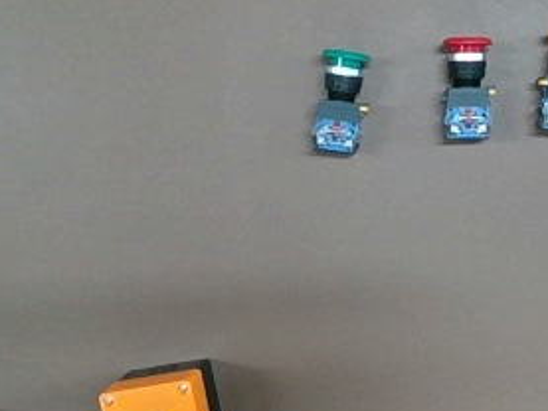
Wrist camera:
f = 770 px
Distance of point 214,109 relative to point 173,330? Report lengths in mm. ~186 mm
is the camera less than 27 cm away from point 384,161 No
